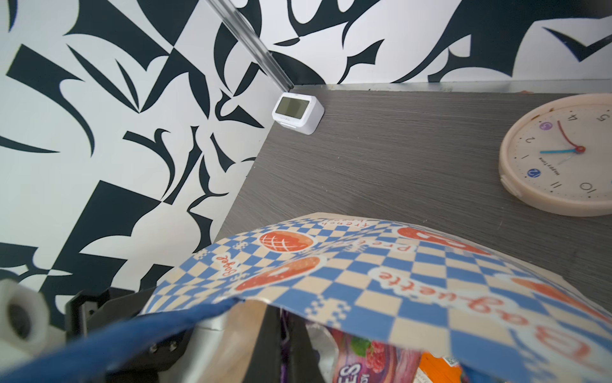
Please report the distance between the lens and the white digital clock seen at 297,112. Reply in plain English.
It's 0.522 m away.
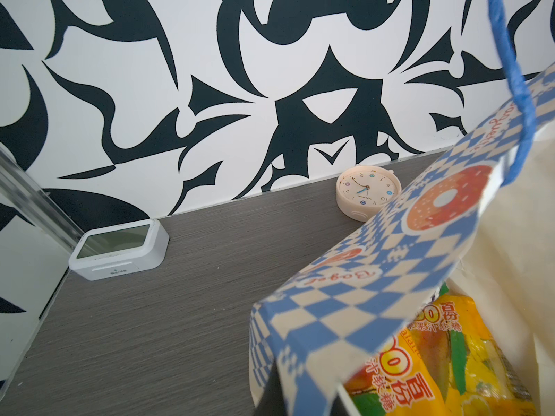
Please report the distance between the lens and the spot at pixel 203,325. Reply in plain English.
It's 0.350 m away.
